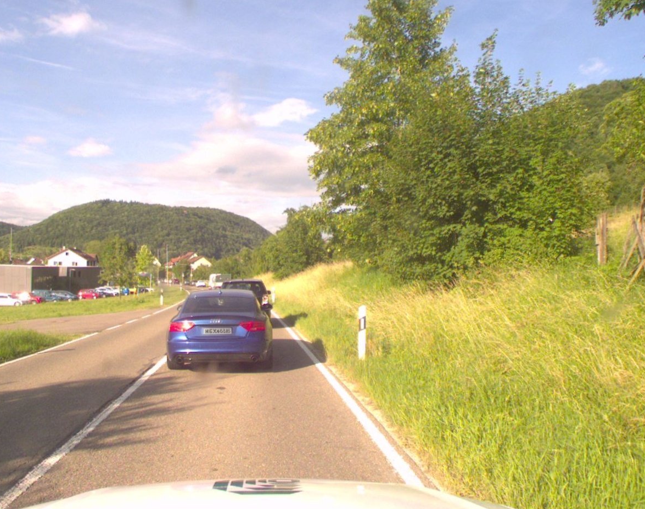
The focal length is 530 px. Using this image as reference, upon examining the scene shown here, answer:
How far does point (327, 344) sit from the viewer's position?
37.6ft

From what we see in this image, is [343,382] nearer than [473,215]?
Yes

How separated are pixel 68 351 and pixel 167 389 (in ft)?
16.6

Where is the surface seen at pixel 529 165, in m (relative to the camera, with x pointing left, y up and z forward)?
(-6.13, 2.63, 17.39)

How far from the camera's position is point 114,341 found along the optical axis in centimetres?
1302

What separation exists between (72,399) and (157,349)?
5.14 meters

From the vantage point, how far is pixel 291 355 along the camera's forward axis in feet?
35.5

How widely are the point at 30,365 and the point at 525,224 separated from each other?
14.8 metres

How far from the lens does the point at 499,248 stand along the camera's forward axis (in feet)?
53.4

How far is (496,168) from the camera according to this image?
56.9ft

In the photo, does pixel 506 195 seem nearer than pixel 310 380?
No

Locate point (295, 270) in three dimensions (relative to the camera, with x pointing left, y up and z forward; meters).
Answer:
(3.19, -1.77, 57.04)

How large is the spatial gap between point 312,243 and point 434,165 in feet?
135

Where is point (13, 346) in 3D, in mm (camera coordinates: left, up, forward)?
(6693, -1953, 10621)

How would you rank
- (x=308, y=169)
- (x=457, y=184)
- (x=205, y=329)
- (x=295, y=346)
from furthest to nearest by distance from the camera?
(x=308, y=169) → (x=457, y=184) → (x=295, y=346) → (x=205, y=329)

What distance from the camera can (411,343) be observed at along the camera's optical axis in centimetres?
967

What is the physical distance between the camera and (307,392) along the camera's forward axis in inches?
285

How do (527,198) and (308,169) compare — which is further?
(308,169)

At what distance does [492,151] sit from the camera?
16.8 metres

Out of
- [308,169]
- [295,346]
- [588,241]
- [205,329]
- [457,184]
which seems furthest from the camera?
[308,169]

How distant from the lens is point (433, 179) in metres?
17.6

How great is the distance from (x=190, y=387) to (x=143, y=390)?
2.50 ft

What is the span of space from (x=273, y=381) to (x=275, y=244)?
2251 inches
